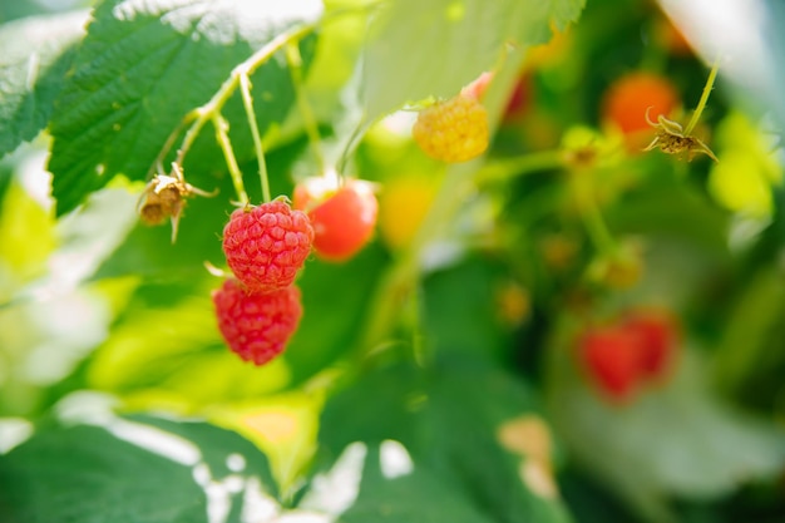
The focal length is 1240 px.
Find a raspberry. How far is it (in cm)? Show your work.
Position in the image: (257, 320)
Edge pixels: (216, 311), (296, 329)
Size in pixels = √((296 - 216)² + (329 - 311)²) = 82 px
Physical size ≈ 1.8 cm
Depth = focal length · physical size / size in pixels = 1240 · 1.8 / 82 = 27.2 cm
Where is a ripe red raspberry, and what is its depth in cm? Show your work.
Position in the image: (267, 245)
Edge pixels: (237, 279), (299, 211)
Size in pixels = √((299 - 237)² + (279 - 211)²) = 92 px
Physical size ≈ 1.8 cm
Depth = focal length · physical size / size in pixels = 1240 · 1.8 / 92 = 24.3 cm
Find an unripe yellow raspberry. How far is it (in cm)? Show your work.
Position in the image: (453, 129)
Edge pixels: (413, 136), (487, 123)
Size in pixels = √((487 - 413)² + (136 - 123)²) = 75 px
Physical size ≈ 1.5 cm
Depth = focal length · physical size / size in pixels = 1240 · 1.5 / 75 = 24.8 cm
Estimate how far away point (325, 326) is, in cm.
38.3
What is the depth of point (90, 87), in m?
0.263
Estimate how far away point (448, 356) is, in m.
0.387
